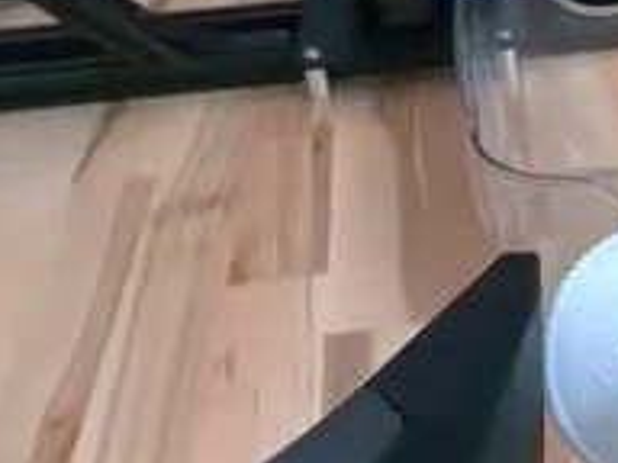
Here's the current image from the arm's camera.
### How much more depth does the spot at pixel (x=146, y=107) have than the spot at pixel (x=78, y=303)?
The depth of the spot at pixel (x=146, y=107) exceeds that of the spot at pixel (x=78, y=303) by 12.7cm.

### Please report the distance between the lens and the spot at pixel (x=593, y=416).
The z-distance from the camera to the spot at pixel (x=593, y=416) is 9.0cm.

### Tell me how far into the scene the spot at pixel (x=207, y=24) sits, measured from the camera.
By my estimate, the spot at pixel (x=207, y=24) is 63.0cm from the camera.

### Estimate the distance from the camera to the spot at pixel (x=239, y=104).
By my estimate, the spot at pixel (x=239, y=104) is 58.9cm from the camera.

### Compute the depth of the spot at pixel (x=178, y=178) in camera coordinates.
Seen from the camera, the spot at pixel (x=178, y=178) lies at a depth of 53.9cm.

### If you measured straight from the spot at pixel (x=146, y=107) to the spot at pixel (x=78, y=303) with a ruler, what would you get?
The 3D distance between the spot at pixel (x=146, y=107) and the spot at pixel (x=78, y=303) comes to 16.0cm.

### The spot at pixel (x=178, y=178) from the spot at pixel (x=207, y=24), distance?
The real-world distance between the spot at pixel (x=178, y=178) and the spot at pixel (x=207, y=24) is approximately 13.1cm.

